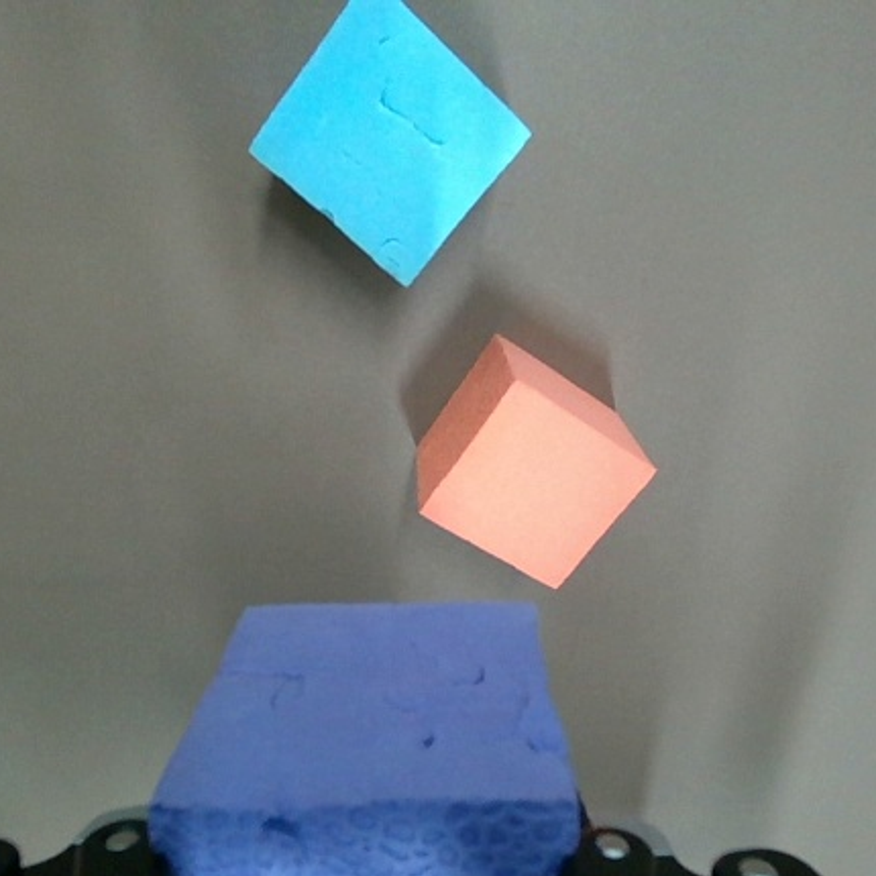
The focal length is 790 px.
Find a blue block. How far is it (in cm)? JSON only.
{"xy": [384, 133], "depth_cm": 22.7}
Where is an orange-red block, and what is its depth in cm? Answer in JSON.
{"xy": [528, 463], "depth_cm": 27.3}
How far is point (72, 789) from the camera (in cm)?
41.5
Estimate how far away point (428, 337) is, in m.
0.313
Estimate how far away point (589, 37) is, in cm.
26.9
